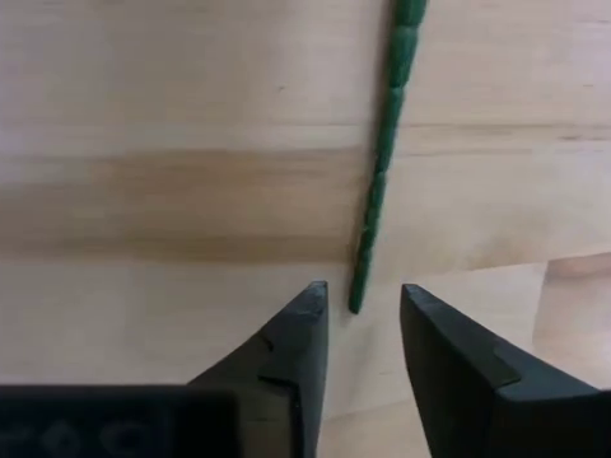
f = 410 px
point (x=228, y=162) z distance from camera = 3.8 inches.
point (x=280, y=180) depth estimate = 3.9 inches.
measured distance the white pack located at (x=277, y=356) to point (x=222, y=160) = Not visible.
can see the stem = 1.
